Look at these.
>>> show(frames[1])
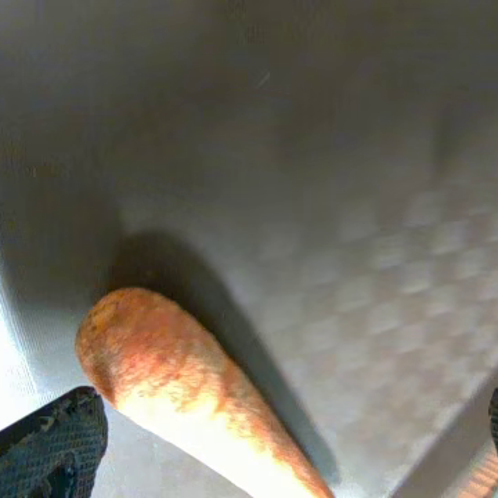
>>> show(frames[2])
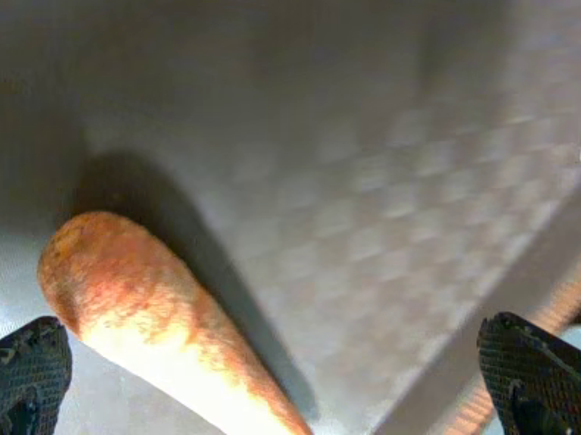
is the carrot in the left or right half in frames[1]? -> Left
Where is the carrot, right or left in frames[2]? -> Left
